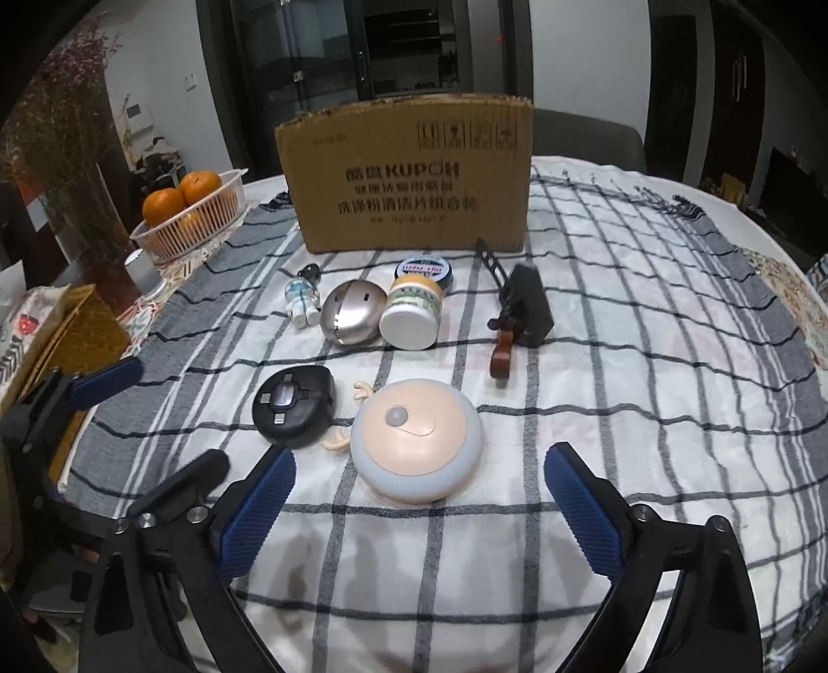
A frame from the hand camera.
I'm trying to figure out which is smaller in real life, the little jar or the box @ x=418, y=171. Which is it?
little jar

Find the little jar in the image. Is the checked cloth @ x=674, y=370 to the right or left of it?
right

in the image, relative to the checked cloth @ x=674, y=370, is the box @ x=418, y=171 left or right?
left

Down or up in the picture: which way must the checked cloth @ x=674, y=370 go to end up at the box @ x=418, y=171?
up

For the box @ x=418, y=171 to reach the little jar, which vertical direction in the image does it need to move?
down

